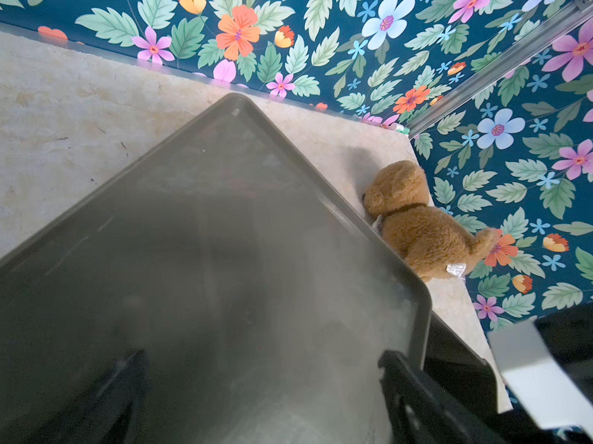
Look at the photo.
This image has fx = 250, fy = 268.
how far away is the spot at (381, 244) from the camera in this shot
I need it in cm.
It's 19.5 centimetres away.
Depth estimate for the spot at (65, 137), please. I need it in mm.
The spot at (65, 137) sits about 273 millimetres away.
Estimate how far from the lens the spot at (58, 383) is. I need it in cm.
Somewhere near 7.3 centimetres.
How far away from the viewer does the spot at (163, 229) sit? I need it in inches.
Approximately 4.3 inches.
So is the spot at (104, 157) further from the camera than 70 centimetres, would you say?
No.
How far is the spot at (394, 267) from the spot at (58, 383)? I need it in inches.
Somewhere around 7.7 inches.
